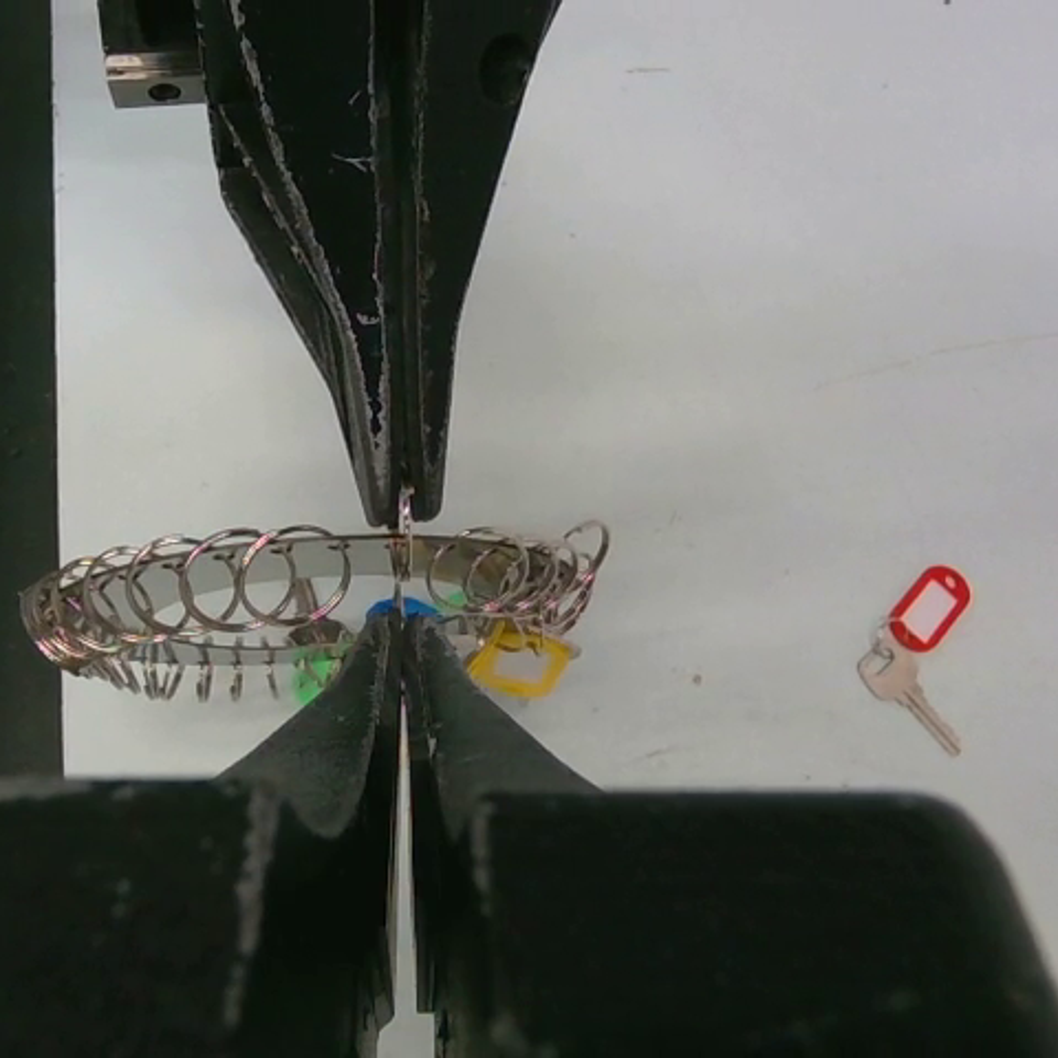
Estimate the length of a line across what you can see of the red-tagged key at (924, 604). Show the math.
Physical span ≈ 2.2 cm
Endpoints: (909, 592), (950, 625)
Span in pixels = √((950 − 909)² + (625 − 592)²) = 53 px
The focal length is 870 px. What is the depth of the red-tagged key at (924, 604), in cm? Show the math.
Distance = focal length × physical span ÷ span in pixels = 870 × 2.2 ÷ 53 = 36.1 cm
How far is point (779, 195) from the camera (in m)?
0.44
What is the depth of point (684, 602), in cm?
36.1
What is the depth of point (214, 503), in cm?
35.1
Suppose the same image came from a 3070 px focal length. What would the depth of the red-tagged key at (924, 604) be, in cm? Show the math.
Distance = focal length × physical span ÷ span in pixels = 3070 × 2.2 ÷ 53 = 127.4 cm
